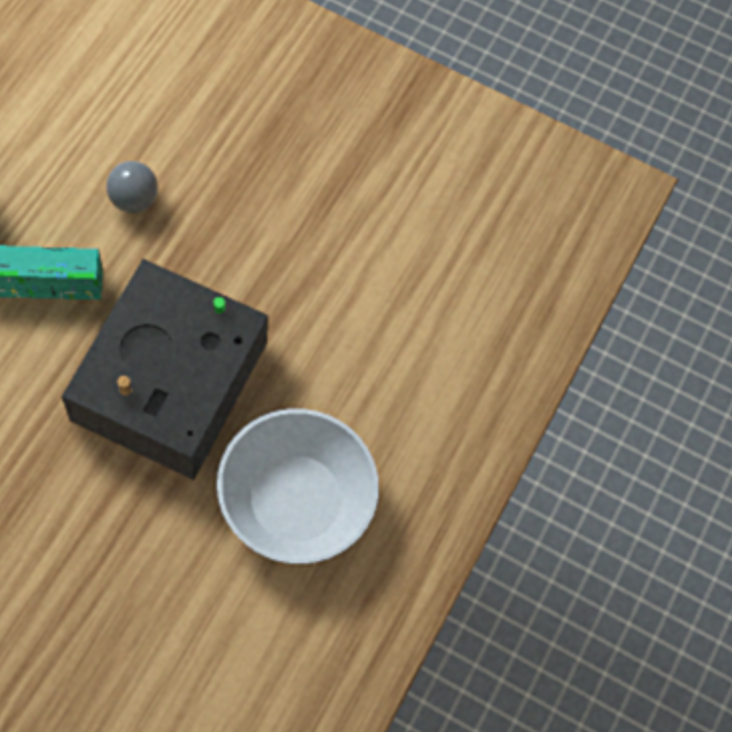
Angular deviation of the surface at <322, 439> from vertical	35°
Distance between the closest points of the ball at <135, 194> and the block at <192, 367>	6 cm
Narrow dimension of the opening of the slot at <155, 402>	1 cm
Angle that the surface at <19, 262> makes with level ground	0°
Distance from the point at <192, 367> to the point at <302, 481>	11 cm
